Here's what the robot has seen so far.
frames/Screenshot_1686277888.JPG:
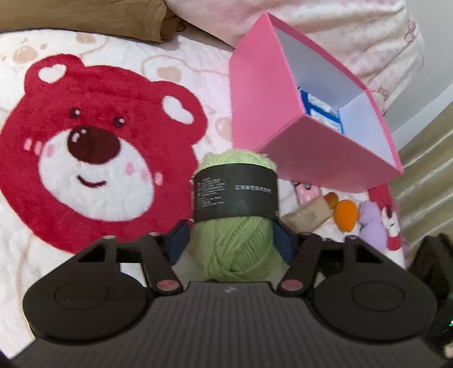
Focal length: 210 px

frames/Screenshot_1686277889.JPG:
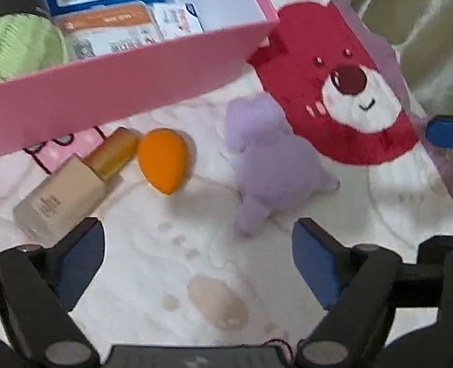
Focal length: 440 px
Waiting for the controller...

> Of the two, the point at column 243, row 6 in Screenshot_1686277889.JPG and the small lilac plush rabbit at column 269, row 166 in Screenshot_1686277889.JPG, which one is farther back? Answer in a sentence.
Of the point at column 243, row 6 in Screenshot_1686277889.JPG and the small lilac plush rabbit at column 269, row 166 in Screenshot_1686277889.JPG, the one sitting further away is the small lilac plush rabbit at column 269, row 166 in Screenshot_1686277889.JPG.
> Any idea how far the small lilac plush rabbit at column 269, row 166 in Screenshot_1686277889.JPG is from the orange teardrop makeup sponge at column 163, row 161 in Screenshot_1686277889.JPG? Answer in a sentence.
The real-world distance between the small lilac plush rabbit at column 269, row 166 in Screenshot_1686277889.JPG and the orange teardrop makeup sponge at column 163, row 161 in Screenshot_1686277889.JPG is approximately 11.0 centimeters.
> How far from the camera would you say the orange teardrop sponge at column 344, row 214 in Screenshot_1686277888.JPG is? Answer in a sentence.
The orange teardrop sponge at column 344, row 214 in Screenshot_1686277888.JPG sits 27.9 centimeters from the camera.
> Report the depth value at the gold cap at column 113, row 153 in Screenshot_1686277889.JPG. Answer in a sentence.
Along the camera's viewing axis, the gold cap at column 113, row 153 in Screenshot_1686277889.JPG is 32.8 centimeters out.
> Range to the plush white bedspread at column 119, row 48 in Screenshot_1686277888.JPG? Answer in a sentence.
From where the picture was taken, the plush white bedspread at column 119, row 48 in Screenshot_1686277888.JPG is about 20.9 centimeters away.
